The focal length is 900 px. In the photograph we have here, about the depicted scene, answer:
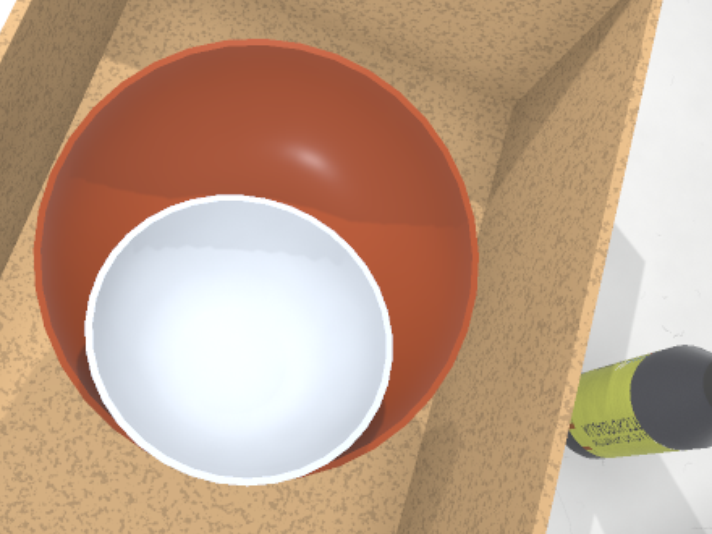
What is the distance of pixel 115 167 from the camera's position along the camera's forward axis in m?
0.415

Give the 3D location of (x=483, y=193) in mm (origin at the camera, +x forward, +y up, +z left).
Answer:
(564, 46, -79)

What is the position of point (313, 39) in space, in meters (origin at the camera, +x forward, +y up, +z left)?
(0.562, 0.143, 0.027)

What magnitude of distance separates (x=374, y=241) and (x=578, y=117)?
0.396 ft

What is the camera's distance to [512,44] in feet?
1.722

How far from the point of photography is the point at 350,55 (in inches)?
22.26

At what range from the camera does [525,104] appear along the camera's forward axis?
1.841ft

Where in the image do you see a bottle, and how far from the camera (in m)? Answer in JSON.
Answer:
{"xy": [669, 402], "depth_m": 0.440}

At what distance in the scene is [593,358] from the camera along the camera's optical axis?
55.8cm

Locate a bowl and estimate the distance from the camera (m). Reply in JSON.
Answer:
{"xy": [238, 340], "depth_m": 0.419}

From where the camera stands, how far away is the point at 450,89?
578mm

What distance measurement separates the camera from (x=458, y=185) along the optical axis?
407 mm

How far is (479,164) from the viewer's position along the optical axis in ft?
1.867
